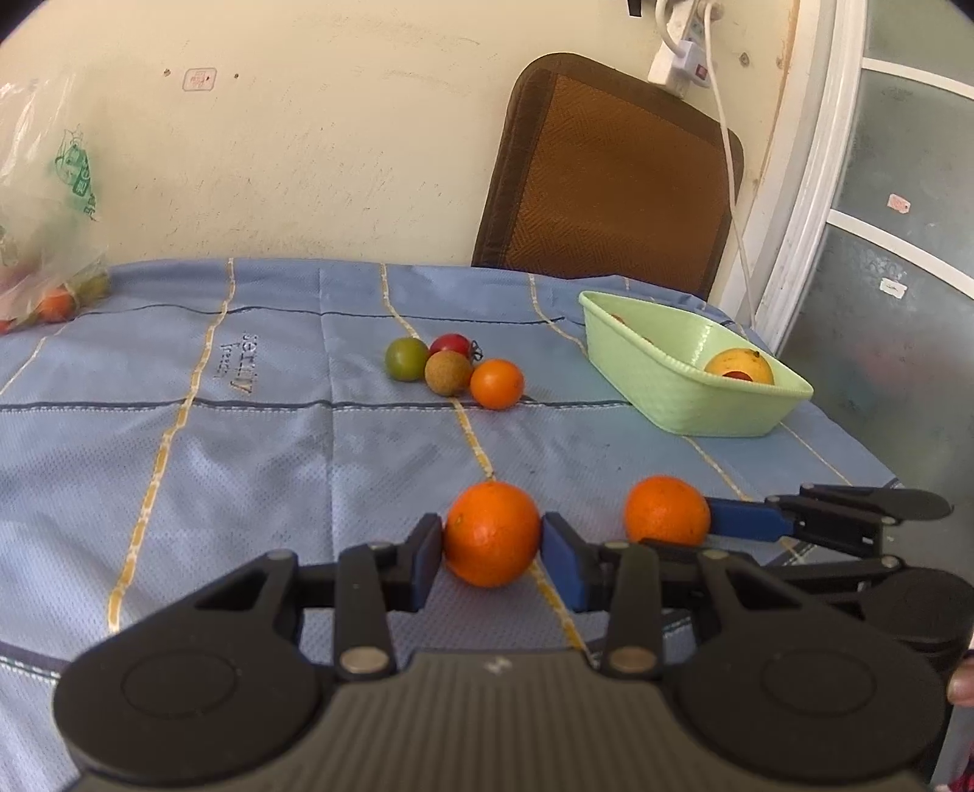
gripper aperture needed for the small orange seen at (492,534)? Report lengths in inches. About 1.2 in
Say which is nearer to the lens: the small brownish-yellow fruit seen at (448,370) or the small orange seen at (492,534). The small orange
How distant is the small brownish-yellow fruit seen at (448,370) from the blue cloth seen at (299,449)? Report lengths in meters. About 0.100 m
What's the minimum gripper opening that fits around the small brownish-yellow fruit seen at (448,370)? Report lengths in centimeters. About 2.7 cm
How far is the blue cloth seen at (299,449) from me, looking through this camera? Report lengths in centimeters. About 19.7 cm
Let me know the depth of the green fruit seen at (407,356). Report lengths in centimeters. About 26.9 cm
